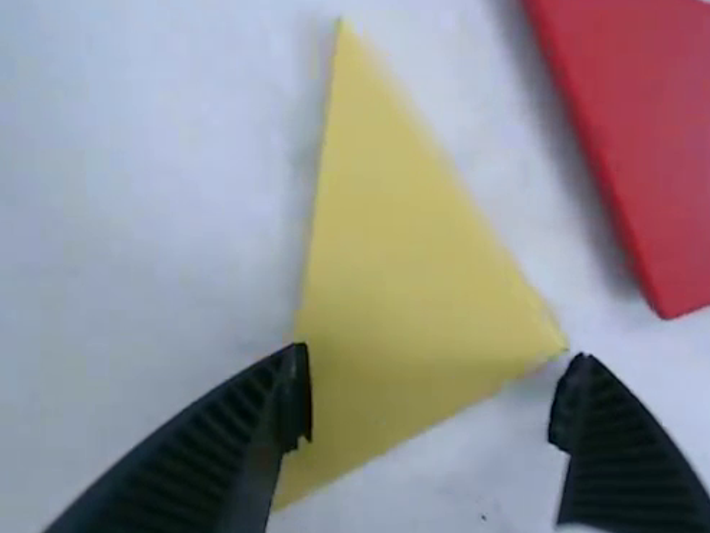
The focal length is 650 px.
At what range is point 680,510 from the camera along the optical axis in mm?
85

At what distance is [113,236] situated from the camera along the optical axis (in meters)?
0.14

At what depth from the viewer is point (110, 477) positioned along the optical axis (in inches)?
3.57

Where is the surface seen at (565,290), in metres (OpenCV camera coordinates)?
(0.039, 0.004, 0.125)

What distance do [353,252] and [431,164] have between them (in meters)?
0.02

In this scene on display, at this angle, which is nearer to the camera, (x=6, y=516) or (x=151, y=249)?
(x=151, y=249)

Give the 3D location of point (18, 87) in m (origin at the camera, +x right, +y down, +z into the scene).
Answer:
(-0.067, -0.036, 0.128)

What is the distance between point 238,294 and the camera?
13.7cm

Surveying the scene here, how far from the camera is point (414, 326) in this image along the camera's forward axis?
0.12 meters

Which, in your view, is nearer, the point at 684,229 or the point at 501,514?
the point at 684,229

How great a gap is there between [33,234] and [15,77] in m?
0.03

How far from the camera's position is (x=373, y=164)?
0.12 m

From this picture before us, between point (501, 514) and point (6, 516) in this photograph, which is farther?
point (6, 516)

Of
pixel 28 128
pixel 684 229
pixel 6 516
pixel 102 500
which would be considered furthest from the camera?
pixel 6 516

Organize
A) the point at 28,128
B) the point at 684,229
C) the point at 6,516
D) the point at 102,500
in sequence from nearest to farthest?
the point at 102,500 → the point at 684,229 → the point at 28,128 → the point at 6,516

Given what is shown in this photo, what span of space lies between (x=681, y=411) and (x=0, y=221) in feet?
0.48

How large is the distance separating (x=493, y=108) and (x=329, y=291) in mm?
44

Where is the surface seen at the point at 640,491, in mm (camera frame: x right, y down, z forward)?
(37, 30, 88)

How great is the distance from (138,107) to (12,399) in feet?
0.27

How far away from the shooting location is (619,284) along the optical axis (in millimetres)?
123

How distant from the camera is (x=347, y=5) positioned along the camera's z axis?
0.371ft

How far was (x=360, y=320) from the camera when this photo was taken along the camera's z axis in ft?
0.40

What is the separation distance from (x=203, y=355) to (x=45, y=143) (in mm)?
55
